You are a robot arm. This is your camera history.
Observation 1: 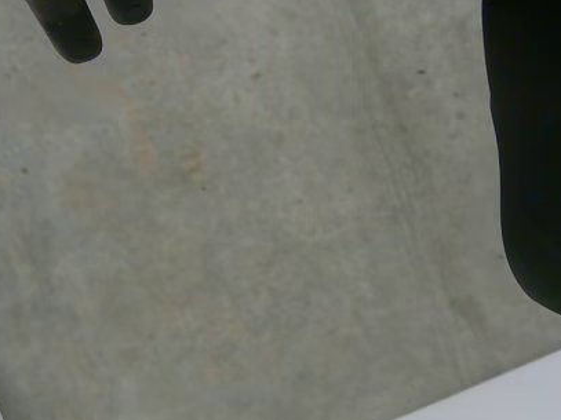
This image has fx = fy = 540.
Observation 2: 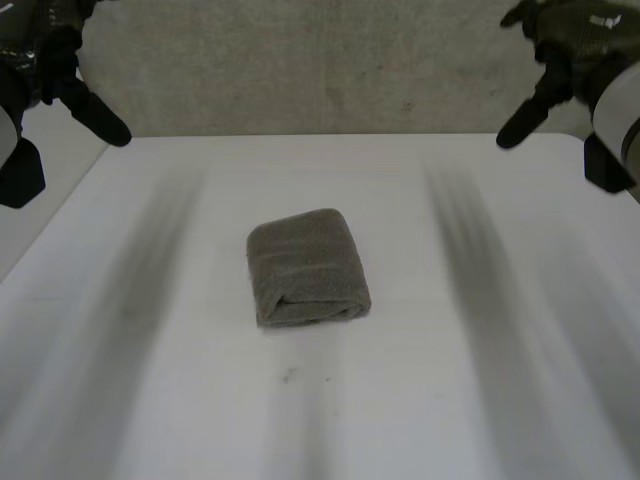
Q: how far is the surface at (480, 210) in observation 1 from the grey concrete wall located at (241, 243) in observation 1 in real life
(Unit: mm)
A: about 318 mm
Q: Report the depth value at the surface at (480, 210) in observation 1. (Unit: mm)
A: about 713 mm
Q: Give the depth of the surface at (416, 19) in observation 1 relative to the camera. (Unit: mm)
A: about 690 mm
